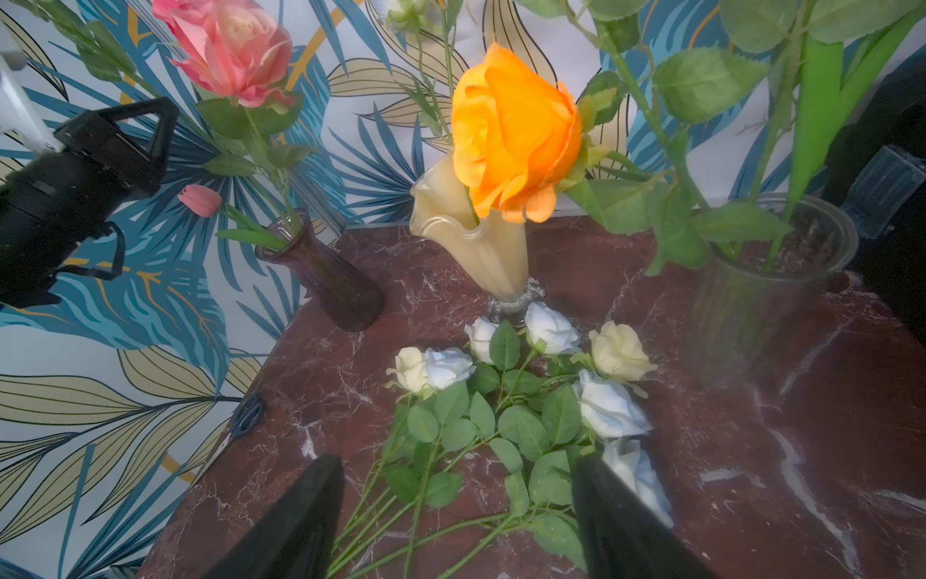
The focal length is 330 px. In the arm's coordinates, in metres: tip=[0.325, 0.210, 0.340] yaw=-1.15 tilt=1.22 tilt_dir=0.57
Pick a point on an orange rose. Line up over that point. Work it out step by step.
Orange rose: pixel (516, 119)
Spot straight below the gripper: (579, 560)
Offset right in the picture: about 0.039 m, after correcting for the viewing angle (in raw pixels, the point is left of the landing spot)
Offset up in the picture: about 0.105 m
Picture right, in the arm's axes = (cos(yaw), sin(yaw)) = (cos(-1.15), sin(-1.15)) = (0.408, -0.913)
Picture up, in the arm's axes = (-sin(yaw), cos(yaw)) = (0.913, 0.408)
Move = offset right * picture right + offset up * picture up = 0.039 * (0.408, -0.913) + 0.105 * (0.913, 0.408) = (0.112, 0.007) m
Goal = tip + move = (0.325, 0.210) + (0.112, 0.007) = (0.437, 0.217) m
Distance to move = sqrt(0.112^2 + 0.007^2) = 0.112 m
Lined up already (within 0.02 m)? 0.112 >= 0.02, so no
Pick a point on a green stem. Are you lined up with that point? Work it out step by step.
Green stem: pixel (499, 529)
Spot straight below the gripper: (579, 560)
Offset right in the picture: about -0.076 m
Offset up in the picture: about 0.025 m
Picture right, in the arm's axes = (cos(yaw), sin(yaw)) = (cos(-1.15), sin(-1.15)) = (0.408, -0.913)
Picture up, in the arm's axes = (-sin(yaw), cos(yaw)) = (0.913, 0.408)
Move = offset right * picture right + offset up * picture up = -0.076 * (0.408, -0.913) + 0.025 * (0.913, 0.408) = (-0.008, 0.080) m
Goal = tip + move = (0.325, 0.210) + (-0.008, 0.080) = (0.317, 0.290) m
Distance to move = sqrt((-0.008)^2 + 0.080^2) = 0.080 m
Lined up (within 0.02 m)? 0.080 >= 0.02, so no
